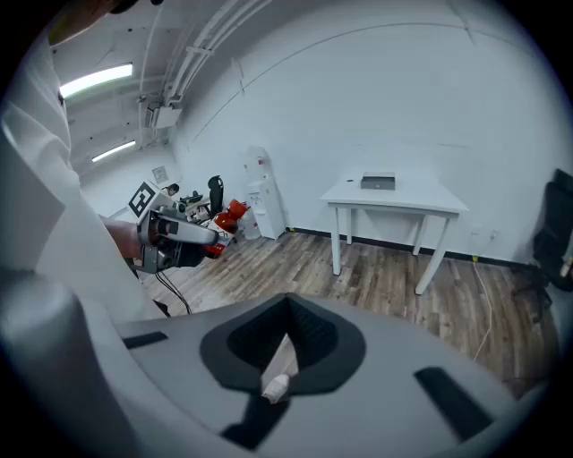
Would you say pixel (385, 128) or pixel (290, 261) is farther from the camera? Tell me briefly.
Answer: It's pixel (290, 261).
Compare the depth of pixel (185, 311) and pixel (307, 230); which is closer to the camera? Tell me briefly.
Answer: Pixel (185, 311) is closest.
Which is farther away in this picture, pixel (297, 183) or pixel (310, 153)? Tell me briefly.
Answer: Probably pixel (297, 183).
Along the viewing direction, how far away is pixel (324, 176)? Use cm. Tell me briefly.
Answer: It's roughly 132 cm from the lens.
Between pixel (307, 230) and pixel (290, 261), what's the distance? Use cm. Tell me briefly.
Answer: It comes to 55 cm.
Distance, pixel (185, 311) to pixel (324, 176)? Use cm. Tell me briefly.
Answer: Estimated: 208 cm.
